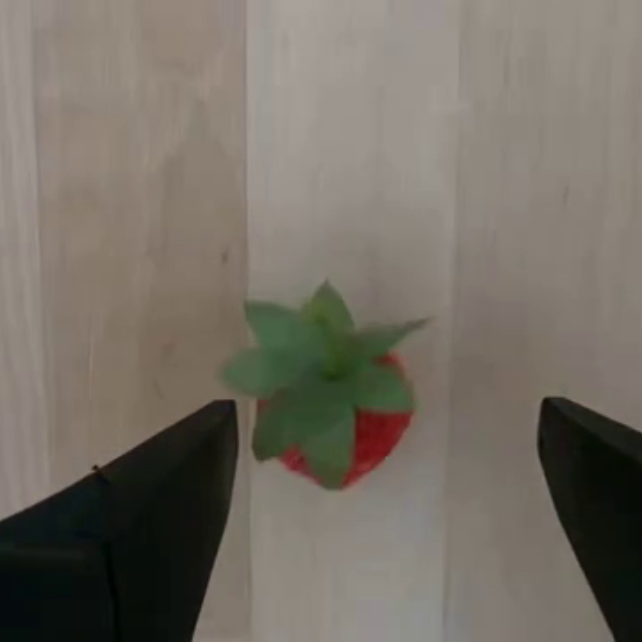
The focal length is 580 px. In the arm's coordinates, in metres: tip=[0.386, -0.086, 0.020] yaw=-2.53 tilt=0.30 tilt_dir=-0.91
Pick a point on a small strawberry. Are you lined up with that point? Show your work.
Small strawberry: at (329, 402)
Going straight down, the gripper lands at: (384, 419)
Error right in the picture: about -0.011 m
Error up in the picture: about 0.004 m
Picture right, in the arm's axes = (cos(yaw), sin(yaw)) = (cos(-2.53), sin(-2.53)) = (-0.819, -0.574)
Picture up, in the arm's axes = (-sin(yaw), cos(yaw)) = (0.574, -0.819)
Move = error right * picture right + error up * picture up = -0.011 * (-0.819, -0.574) + 0.004 * (0.574, -0.819) = (0.011, 0.003) m
Goal = tip + move = (0.386, -0.086) + (0.011, 0.003) = (0.397, -0.083) m
Length of the move = sqrt(0.011^2 + 0.003^2) = 0.011 m
Lined up (within 0.02 m)? 0.011 < 0.02, so yes
